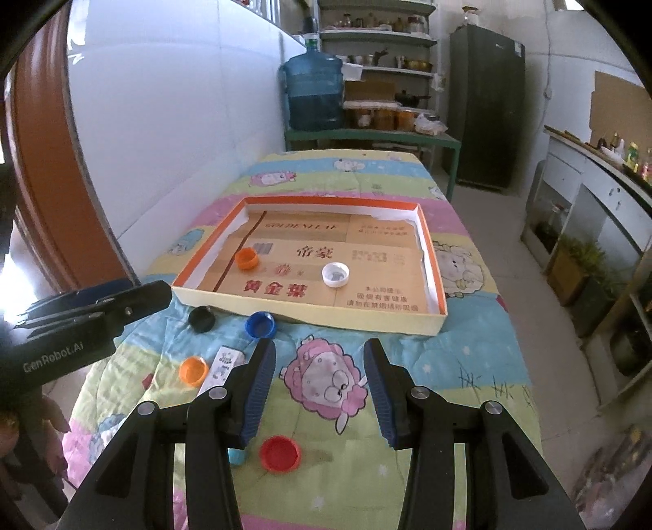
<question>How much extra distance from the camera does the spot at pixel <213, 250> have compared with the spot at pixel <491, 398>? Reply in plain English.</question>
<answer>Estimated 16 centimeters.</answer>
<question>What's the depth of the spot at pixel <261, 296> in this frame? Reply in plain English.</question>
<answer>About 28 centimeters from the camera.</answer>
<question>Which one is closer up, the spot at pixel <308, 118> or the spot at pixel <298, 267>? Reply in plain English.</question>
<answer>That would be the spot at pixel <298, 267>.</answer>
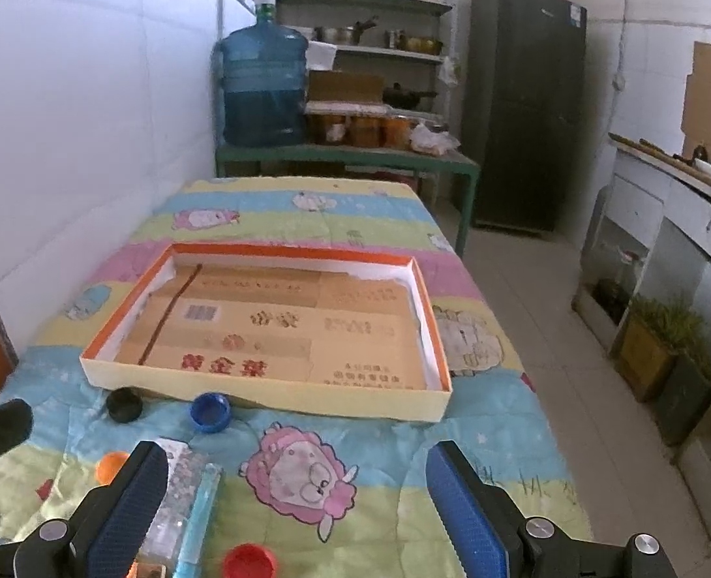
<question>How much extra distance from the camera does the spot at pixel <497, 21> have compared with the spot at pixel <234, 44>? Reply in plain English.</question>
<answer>Estimated 66 centimeters.</answer>
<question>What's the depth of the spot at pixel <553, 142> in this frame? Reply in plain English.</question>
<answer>About 202 centimeters from the camera.</answer>
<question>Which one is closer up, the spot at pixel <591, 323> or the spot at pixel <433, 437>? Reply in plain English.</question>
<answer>That would be the spot at pixel <433, 437>.</answer>
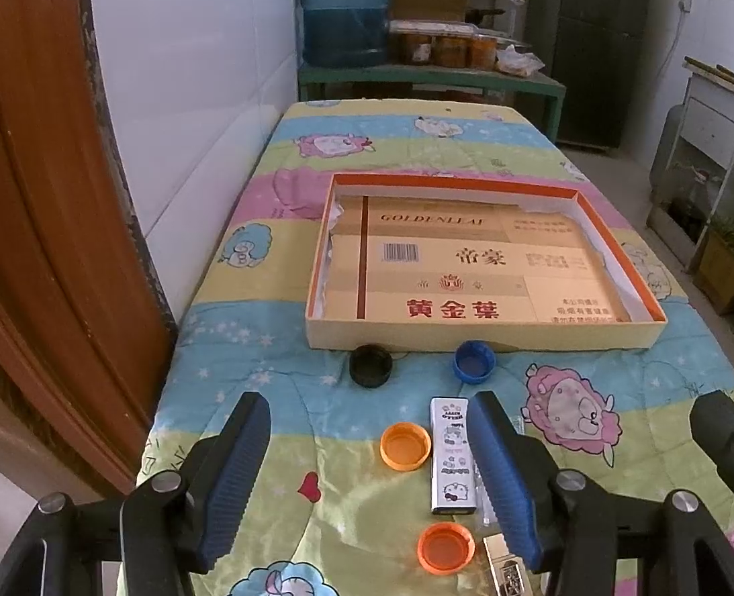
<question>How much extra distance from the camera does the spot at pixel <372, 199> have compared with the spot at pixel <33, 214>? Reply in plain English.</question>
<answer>Estimated 31 centimeters.</answer>
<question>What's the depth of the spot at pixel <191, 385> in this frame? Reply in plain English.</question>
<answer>About 28 centimeters from the camera.</answer>
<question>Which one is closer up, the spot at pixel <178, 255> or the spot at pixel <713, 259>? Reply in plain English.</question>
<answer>That would be the spot at pixel <178, 255>.</answer>
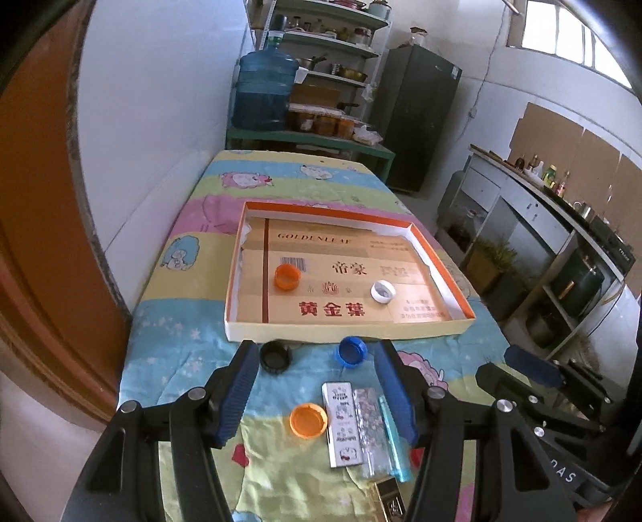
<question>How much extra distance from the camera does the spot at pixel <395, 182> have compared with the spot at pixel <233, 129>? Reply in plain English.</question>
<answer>Estimated 128 centimeters.</answer>
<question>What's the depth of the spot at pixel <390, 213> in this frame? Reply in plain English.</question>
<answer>About 53 centimeters from the camera.</answer>
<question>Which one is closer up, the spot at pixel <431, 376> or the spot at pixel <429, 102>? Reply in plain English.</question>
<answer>That would be the spot at pixel <431, 376>.</answer>
